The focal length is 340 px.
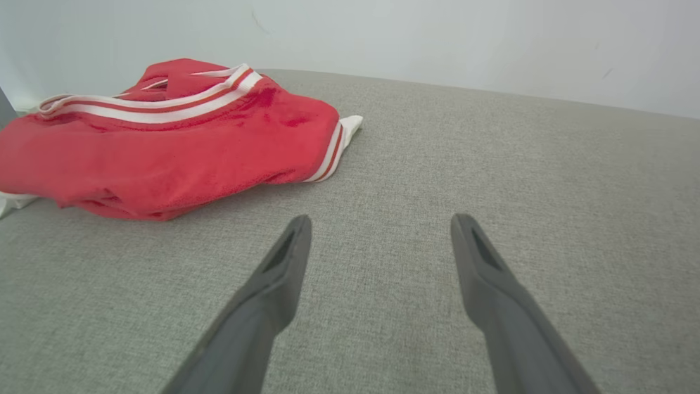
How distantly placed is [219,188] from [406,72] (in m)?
0.475

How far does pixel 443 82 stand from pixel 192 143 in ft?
1.568

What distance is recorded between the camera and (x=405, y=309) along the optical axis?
0.560ft

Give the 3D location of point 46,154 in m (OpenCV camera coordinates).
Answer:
(-0.189, -0.027, 0.221)

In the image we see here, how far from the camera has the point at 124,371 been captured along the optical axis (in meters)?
0.155

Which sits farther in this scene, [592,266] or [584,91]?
[584,91]

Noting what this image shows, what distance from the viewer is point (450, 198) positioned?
0.750ft

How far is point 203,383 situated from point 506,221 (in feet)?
0.644

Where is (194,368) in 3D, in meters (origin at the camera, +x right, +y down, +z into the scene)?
(-0.029, 0.033, 0.064)

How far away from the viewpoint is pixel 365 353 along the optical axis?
156 millimetres

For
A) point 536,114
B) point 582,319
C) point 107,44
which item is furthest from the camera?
point 107,44

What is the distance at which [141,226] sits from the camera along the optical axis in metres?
0.221

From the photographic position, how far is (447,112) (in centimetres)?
33.6

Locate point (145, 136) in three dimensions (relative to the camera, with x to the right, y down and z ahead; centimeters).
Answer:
(-13.3, -4.0, 23.3)

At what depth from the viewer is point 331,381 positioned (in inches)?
5.85

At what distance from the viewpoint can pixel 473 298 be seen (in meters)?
0.083

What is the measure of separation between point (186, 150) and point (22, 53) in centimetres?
85.3

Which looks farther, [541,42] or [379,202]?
[541,42]

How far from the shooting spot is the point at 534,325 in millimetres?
66

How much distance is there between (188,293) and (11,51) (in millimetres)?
938

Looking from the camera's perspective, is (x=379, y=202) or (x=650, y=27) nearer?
(x=379, y=202)

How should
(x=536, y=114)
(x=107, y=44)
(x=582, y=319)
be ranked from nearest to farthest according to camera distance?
(x=582, y=319) < (x=536, y=114) < (x=107, y=44)

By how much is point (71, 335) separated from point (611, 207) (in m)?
0.325
